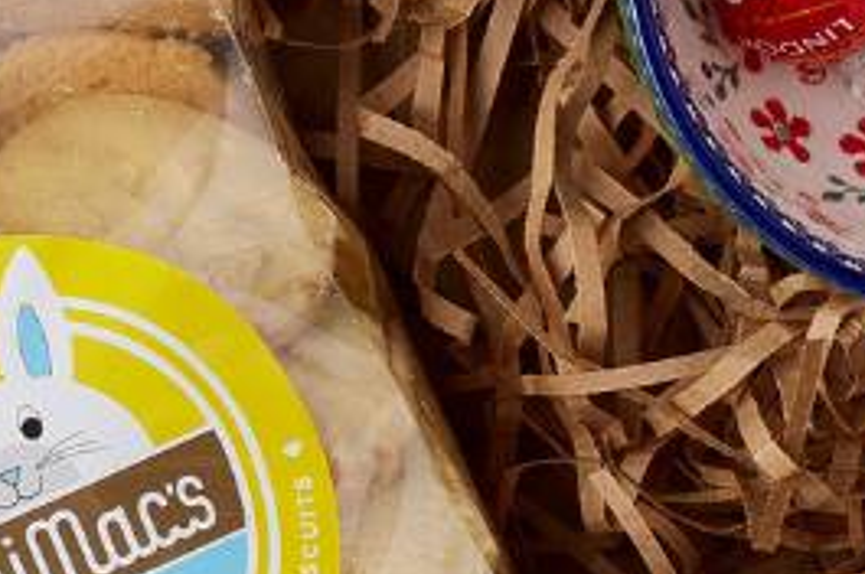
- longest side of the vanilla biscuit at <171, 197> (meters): 0.05
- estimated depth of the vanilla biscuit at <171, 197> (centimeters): 52
